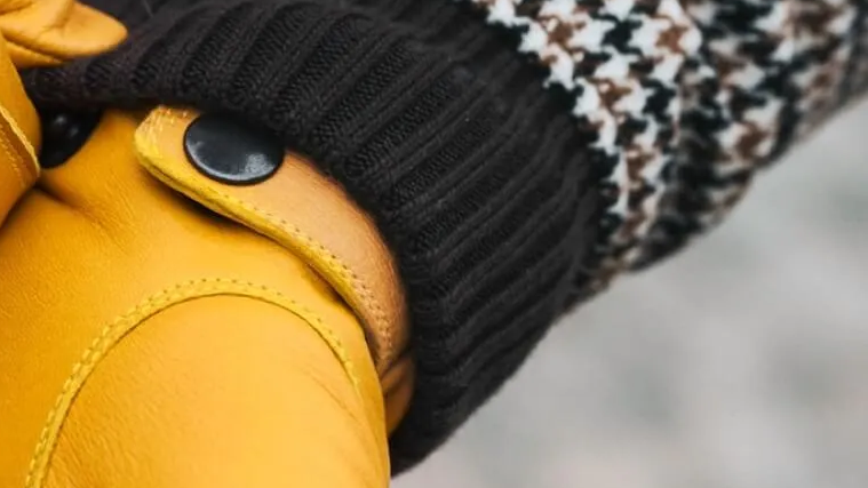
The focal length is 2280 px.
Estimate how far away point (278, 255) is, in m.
0.349
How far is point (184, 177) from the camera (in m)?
0.350
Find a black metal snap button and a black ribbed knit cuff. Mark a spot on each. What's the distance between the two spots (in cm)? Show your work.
Black metal snap button: pixel (232, 150), depth ~ 35.4 cm
Black ribbed knit cuff: pixel (373, 127), depth ~ 35.2 cm
Gap in the image plane ~ 2.2 cm
Depth gap = 35.4 - 35.2 = 0.2 cm
Straight-line distance = sqrt(gap in the image plane**2 + depth gap**2) = sqrt(2.2**2 + 0.2**2) = 2.2 cm
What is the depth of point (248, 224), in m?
0.348
